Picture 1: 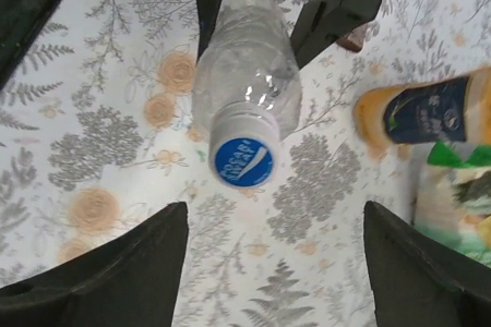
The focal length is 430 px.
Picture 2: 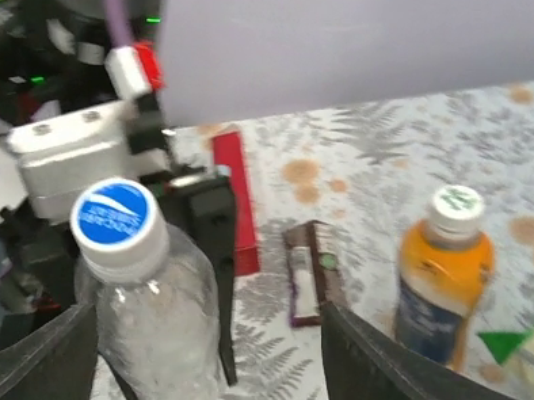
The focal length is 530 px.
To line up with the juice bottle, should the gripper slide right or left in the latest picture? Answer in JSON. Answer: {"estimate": "right"}
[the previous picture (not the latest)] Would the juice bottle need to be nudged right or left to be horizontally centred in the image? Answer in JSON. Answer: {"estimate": "left"}
